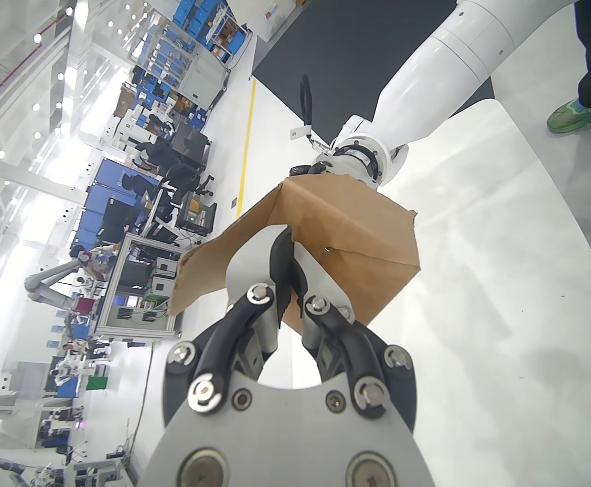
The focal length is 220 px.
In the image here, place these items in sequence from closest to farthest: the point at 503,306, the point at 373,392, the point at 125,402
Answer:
the point at 373,392 → the point at 503,306 → the point at 125,402

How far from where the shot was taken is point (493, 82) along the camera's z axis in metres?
1.012

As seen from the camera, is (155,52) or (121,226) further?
(155,52)

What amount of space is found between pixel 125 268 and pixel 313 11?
3.542 meters

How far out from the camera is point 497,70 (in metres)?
0.999

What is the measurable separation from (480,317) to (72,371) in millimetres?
8678

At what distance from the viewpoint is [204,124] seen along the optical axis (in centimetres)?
556.6

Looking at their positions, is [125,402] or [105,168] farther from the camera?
[105,168]

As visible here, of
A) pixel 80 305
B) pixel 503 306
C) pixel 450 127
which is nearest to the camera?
pixel 503 306

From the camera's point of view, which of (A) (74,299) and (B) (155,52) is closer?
(A) (74,299)

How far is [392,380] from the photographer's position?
71mm

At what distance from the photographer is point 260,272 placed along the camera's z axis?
0.353ft

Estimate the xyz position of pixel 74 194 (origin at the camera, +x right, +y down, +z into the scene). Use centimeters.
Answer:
(-598.9, -144.3, 583.1)

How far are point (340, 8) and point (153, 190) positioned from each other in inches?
128.80

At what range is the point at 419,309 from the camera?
41.1cm

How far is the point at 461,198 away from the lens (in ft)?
1.331

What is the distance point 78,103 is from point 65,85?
1.741ft

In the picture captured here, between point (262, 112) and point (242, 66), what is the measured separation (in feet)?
8.633

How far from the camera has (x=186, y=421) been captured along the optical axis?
61 mm

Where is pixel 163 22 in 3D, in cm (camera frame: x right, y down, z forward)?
(-270.7, -486.2, 436.0)

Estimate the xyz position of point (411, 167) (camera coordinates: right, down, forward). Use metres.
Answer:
(0.283, -0.181, 0.497)

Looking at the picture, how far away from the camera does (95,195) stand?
6052 millimetres

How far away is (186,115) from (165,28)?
2408 mm
